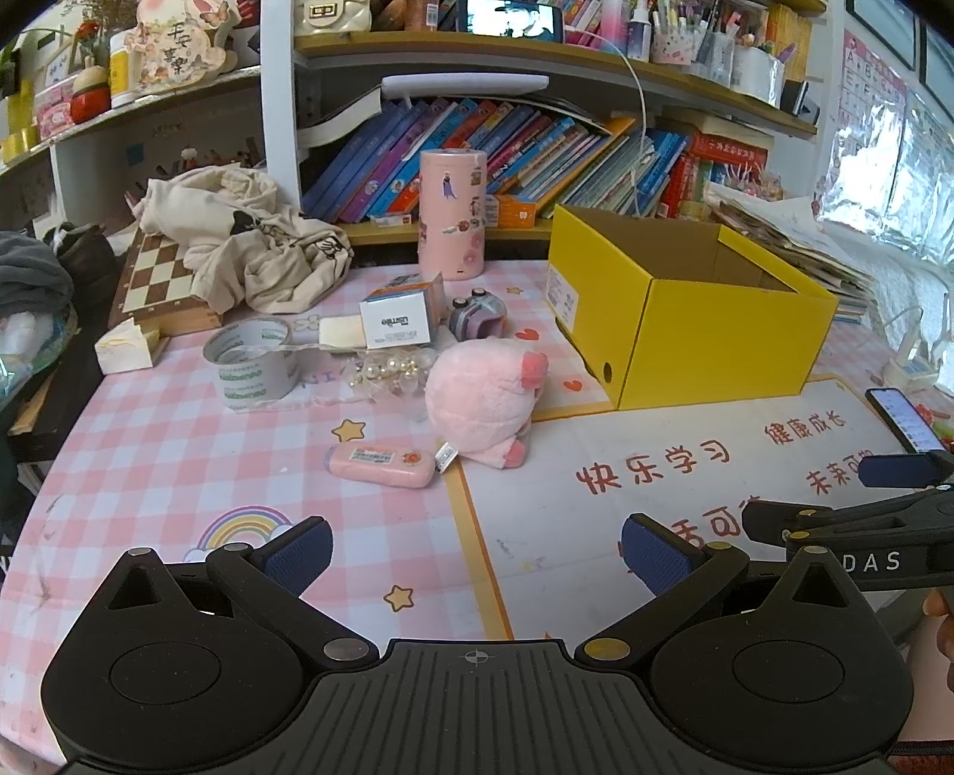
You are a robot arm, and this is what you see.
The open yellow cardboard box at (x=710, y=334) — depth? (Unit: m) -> about 0.324 m
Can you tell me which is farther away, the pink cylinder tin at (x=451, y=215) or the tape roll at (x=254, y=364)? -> the pink cylinder tin
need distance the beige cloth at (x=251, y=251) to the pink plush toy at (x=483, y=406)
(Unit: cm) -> about 36.4 cm
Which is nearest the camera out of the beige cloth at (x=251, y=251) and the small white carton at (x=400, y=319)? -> the small white carton
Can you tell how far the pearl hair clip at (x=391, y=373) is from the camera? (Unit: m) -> about 0.345 m
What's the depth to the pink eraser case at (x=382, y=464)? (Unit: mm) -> about 279 mm
